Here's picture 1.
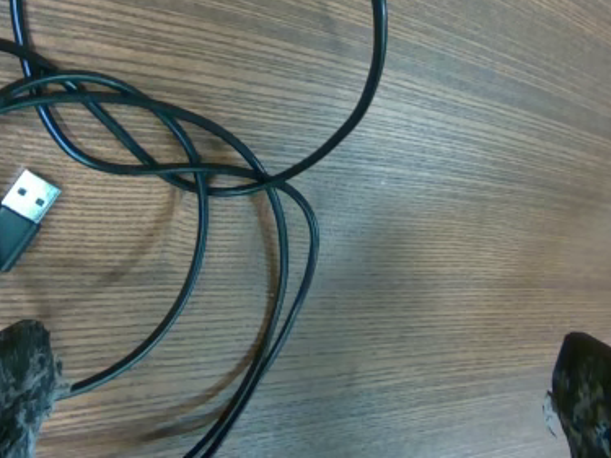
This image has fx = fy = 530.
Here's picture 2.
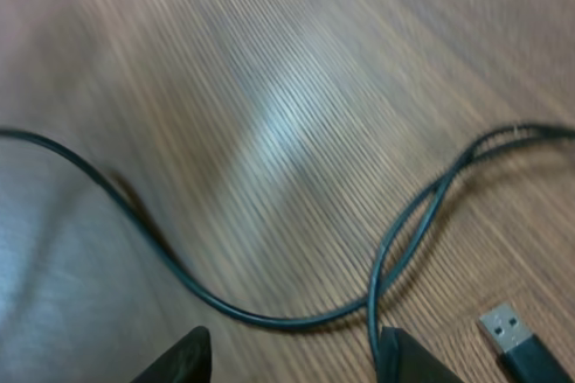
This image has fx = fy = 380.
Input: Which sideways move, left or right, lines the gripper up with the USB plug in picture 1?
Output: left
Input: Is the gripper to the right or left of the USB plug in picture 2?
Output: left
